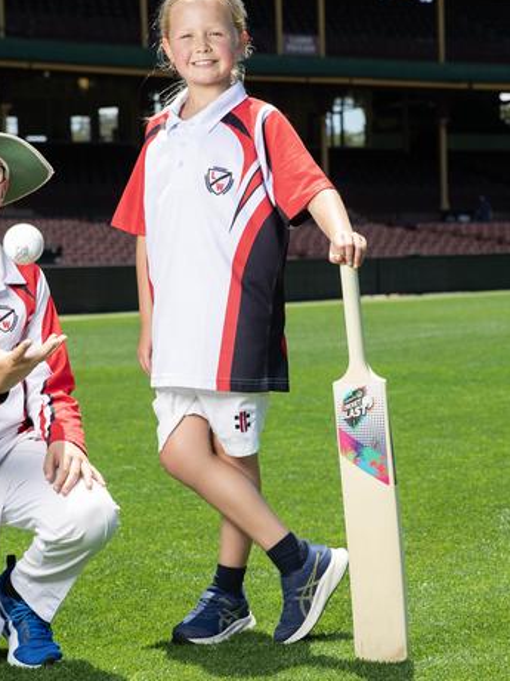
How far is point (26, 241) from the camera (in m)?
3.809
